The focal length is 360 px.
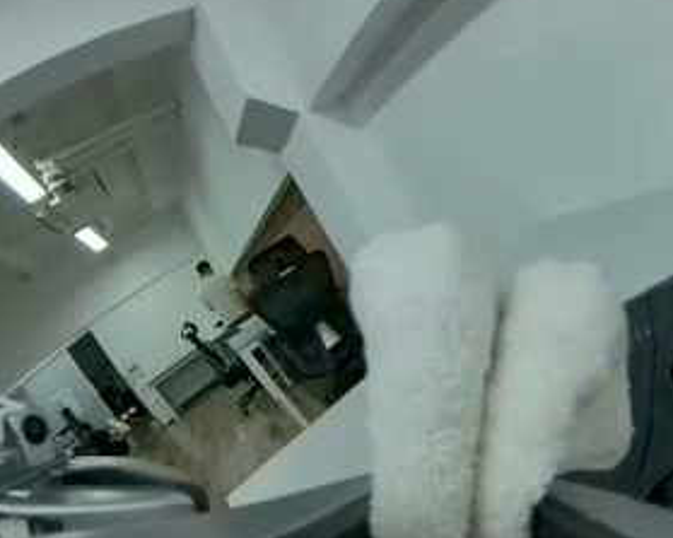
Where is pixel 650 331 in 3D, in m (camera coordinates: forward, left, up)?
(0.171, -0.196, -0.039)

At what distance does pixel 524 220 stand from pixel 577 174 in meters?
0.247

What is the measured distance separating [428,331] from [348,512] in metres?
0.046

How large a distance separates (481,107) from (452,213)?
423 millimetres

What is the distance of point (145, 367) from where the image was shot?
17.764ft

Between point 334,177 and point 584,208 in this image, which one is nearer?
point 584,208

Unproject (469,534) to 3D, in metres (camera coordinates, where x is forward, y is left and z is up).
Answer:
(0.070, -0.028, -0.064)

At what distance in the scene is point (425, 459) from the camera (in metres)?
0.070

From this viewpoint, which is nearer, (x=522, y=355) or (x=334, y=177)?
(x=522, y=355)

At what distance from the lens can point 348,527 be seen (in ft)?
0.231

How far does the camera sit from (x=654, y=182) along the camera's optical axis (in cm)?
58.2

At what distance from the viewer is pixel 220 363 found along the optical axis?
3857 millimetres

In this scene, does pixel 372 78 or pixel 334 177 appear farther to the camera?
pixel 334 177

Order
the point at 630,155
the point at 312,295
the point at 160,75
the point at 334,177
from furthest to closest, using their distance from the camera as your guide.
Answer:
1. the point at 160,75
2. the point at 312,295
3. the point at 334,177
4. the point at 630,155

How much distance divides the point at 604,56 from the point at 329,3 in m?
0.795

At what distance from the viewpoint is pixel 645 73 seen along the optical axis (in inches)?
19.70

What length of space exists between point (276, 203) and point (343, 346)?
1.015 metres

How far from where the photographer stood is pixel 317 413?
265.8cm

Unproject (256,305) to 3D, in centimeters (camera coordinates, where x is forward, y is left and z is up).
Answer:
(204.3, 43.4, -19.2)

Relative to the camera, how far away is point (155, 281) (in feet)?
18.085

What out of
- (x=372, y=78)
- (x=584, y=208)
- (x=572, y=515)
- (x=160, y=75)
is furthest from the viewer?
(x=160, y=75)

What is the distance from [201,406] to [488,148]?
5.385 m

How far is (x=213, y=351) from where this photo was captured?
153.03 inches
